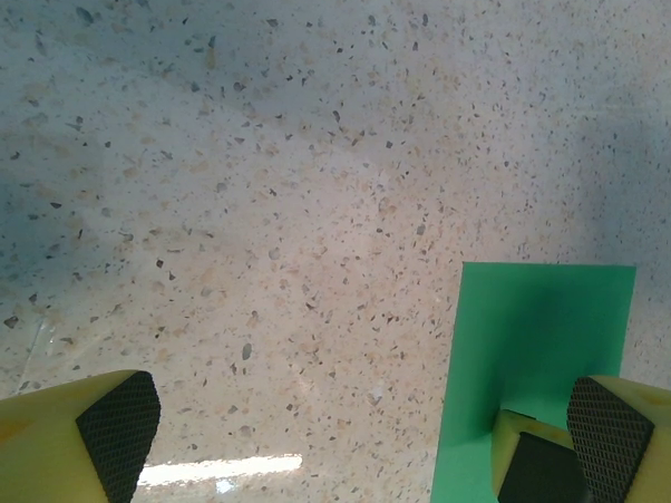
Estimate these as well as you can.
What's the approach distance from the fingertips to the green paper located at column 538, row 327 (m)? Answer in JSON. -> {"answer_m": 0.131}
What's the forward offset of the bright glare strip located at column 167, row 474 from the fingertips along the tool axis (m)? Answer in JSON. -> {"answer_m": 0.017}
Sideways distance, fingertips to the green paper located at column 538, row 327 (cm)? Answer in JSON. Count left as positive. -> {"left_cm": -10.1}
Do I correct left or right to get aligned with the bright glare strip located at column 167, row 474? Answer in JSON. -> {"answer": "left"}
